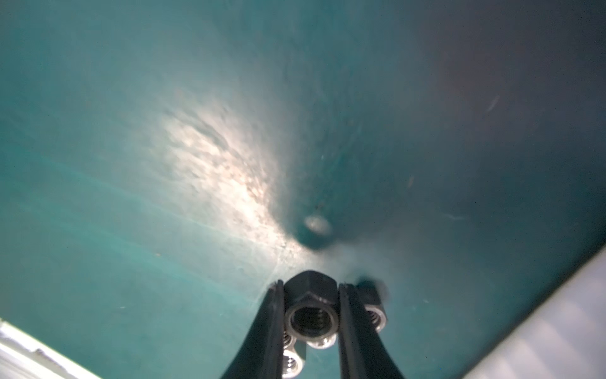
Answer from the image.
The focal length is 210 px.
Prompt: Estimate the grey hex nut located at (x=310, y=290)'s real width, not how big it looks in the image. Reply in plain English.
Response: 21 millimeters or so.

